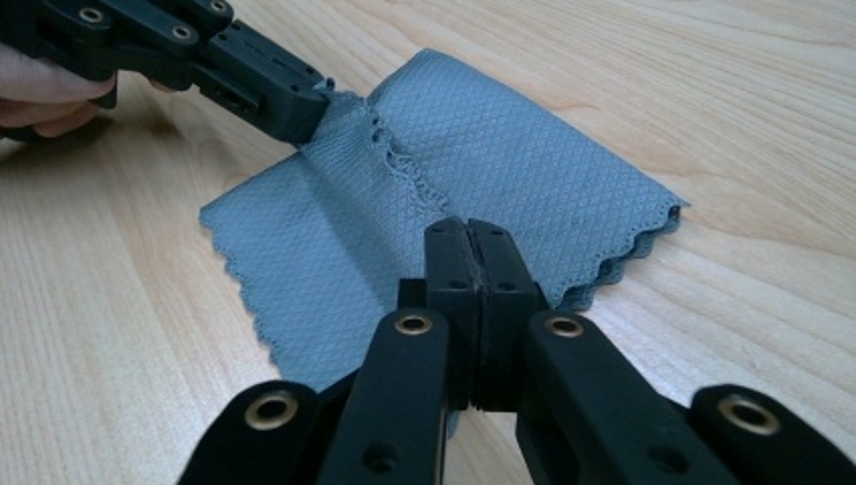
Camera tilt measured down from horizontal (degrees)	54
